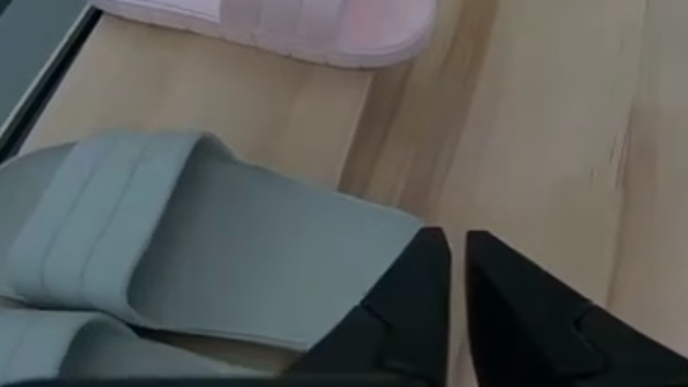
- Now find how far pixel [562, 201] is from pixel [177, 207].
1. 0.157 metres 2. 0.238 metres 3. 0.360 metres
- 2.
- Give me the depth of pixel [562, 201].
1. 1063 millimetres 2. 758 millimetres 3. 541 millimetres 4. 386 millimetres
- 4.
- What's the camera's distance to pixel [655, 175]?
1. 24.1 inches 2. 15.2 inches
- 2.
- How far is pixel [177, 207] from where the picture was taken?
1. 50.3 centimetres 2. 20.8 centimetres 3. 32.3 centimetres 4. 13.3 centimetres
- 3.
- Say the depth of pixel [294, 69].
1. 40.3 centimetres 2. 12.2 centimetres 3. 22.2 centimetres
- 1.
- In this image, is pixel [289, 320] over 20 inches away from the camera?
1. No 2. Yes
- 1.
